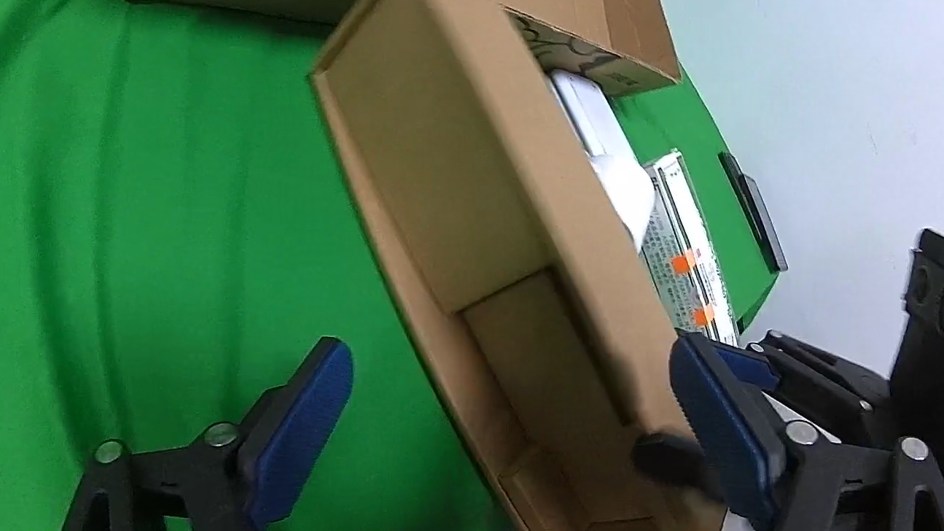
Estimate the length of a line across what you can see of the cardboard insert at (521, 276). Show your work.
Actual span ~ 10.2 cm
Endpoints: (410, 333), (622, 226)
Span in the image = sqrt((622 - 410)**2 + (333 - 226)**2) = 237 px
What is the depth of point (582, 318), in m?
0.14
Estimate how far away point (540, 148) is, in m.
0.16
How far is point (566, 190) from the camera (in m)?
0.16
